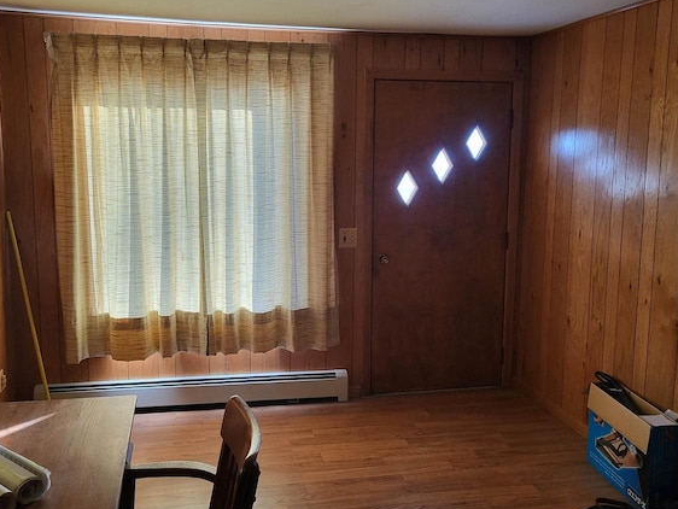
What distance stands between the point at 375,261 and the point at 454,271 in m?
0.54

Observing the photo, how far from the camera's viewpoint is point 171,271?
12.5 feet

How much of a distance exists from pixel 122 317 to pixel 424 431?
187 centimetres

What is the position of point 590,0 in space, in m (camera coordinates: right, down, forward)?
(1.19, -1.20, 3.07)

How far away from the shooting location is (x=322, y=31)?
154 inches

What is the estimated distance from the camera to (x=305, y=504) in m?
2.94

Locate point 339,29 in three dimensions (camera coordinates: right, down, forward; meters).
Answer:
(0.00, -1.35, 3.89)

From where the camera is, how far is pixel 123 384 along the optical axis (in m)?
3.90

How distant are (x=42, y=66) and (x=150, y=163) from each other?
78 cm

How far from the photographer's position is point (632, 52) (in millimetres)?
3171

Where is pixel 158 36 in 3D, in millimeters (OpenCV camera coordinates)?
(-1036, -1250, 3734)

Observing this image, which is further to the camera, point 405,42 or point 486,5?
point 405,42

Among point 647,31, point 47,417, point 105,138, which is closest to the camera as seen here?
point 47,417

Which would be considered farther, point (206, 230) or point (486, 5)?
point (206, 230)

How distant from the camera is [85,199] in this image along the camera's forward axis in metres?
3.68

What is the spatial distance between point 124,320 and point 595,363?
2.67 metres

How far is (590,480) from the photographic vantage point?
3193 millimetres

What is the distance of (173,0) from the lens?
10.4ft

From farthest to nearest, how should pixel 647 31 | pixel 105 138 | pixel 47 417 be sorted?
pixel 105 138
pixel 647 31
pixel 47 417

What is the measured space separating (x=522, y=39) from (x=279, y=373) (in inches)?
104

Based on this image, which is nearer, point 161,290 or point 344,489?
point 344,489

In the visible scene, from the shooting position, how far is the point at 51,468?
5.56ft

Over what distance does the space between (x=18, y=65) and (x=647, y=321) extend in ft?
11.7
